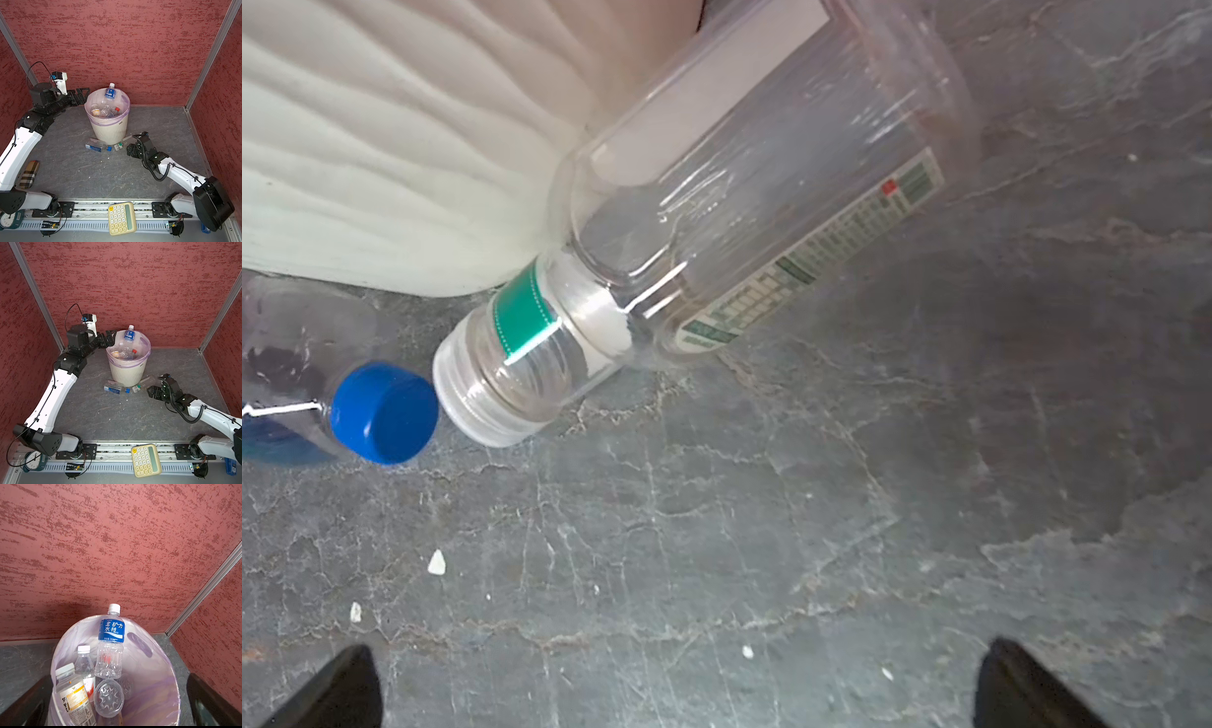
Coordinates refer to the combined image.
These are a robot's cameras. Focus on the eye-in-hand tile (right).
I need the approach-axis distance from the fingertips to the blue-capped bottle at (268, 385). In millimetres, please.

129 mm.

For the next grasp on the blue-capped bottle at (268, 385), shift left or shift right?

Left, judging by the image.

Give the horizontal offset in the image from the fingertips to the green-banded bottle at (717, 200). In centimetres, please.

1.3 cm to the right.

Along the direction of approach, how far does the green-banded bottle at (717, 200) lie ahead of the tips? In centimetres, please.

8.7 cm along the approach axis.

